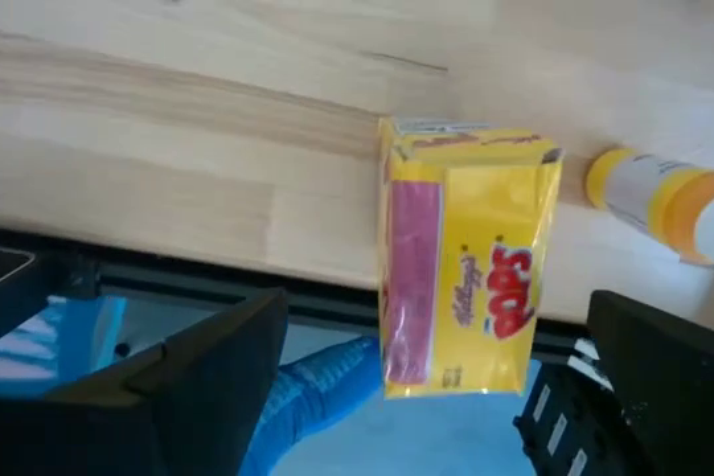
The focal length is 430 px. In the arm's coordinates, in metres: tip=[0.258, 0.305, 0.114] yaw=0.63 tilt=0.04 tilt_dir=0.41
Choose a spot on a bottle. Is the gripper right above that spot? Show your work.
Bottle: at (697, 206)
Going straight down, the gripper lands at: (444, 309)
Offset right in the picture ≈ 0.096 m
Offset up in the picture ≈ 0.012 m
Picture right, in the arm's axes = (cos(yaw), sin(yaw)) = (cos(0.63), sin(0.63)) = (0.808, 0.589)
Picture up, in the arm's axes = (-sin(yaw), cos(yaw)) = (-0.589, 0.808)
Move = offset right × picture right + offset up × picture up = 0.096 × (0.808, 0.589) + 0.012 × (-0.589, 0.808) = (0.071, 0.066) m
Goal = tip + move = (0.258, 0.305) + (0.071, 0.066) = (0.329, 0.371) m
Distance to move = √(0.071² + 0.066²) = 0.097 m
Lined up (within 0.02 m)? 0.097 ≥ 0.02, so no
